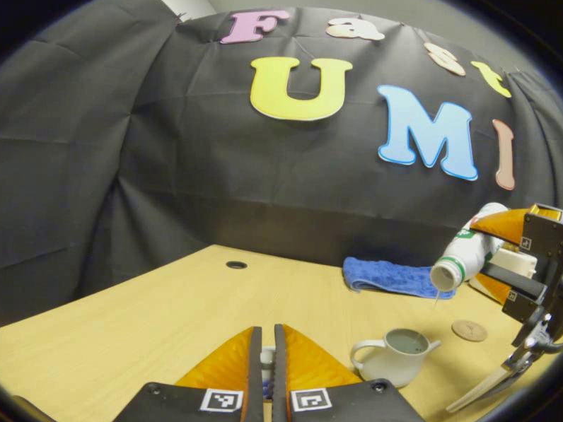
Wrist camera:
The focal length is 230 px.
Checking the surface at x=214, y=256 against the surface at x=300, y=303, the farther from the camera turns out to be the surface at x=214, y=256.
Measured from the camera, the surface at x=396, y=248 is 63 centimetres away.
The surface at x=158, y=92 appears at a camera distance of 67 centimetres.
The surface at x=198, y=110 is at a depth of 68 centimetres.
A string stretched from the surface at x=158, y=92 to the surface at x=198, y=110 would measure 23 centimetres.
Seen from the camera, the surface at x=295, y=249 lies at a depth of 70 centimetres.
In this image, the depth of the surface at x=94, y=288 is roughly 58 centimetres.
